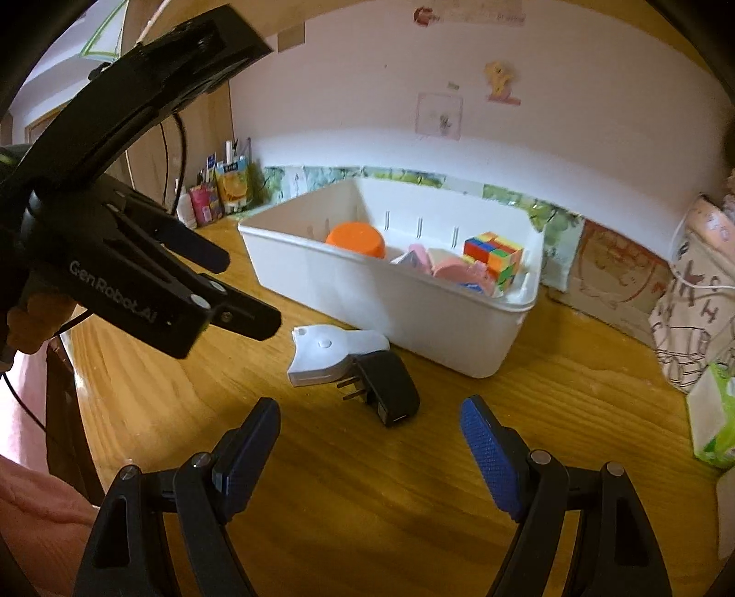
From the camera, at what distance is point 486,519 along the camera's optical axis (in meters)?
0.140

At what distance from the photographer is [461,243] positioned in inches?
15.69

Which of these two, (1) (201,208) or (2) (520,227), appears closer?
(2) (520,227)

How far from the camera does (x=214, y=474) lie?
6.5 cm

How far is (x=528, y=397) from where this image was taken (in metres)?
0.210

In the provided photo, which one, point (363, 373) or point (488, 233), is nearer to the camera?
point (363, 373)

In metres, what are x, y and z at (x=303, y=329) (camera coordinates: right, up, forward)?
(-0.062, -0.004, 0.252)

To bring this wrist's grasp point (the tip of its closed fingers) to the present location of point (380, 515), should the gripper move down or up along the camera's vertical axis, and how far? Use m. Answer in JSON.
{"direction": "down", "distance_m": 0.083}

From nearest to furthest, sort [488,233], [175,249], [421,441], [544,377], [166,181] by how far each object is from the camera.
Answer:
[175,249] < [421,441] < [544,377] < [488,233] < [166,181]

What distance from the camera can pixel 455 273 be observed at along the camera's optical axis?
0.927ft

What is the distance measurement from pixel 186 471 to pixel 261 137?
0.701 meters

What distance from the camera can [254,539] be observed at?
131 mm

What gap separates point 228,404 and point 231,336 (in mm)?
87

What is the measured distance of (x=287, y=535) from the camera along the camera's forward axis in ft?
0.447

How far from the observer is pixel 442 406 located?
0.210 meters

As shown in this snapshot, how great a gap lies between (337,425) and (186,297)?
158mm

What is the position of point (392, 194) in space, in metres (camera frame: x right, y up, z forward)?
(0.032, 0.207, 0.416)

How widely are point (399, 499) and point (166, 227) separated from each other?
0.741ft

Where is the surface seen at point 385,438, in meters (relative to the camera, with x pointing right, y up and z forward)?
(0.009, -0.082, 0.192)

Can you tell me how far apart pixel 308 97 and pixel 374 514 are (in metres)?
0.626

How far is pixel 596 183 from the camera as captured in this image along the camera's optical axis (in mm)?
253

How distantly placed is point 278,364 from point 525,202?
37.6 centimetres

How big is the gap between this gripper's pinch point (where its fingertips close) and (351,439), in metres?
0.079

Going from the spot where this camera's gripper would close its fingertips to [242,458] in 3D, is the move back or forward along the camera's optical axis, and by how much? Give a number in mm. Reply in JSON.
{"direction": "back", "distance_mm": 55}

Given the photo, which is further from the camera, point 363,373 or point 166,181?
point 166,181

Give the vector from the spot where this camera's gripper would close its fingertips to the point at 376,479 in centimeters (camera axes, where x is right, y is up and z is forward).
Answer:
(0.2, -6.6, 3.9)

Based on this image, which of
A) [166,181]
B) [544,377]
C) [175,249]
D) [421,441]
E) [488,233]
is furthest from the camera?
[166,181]
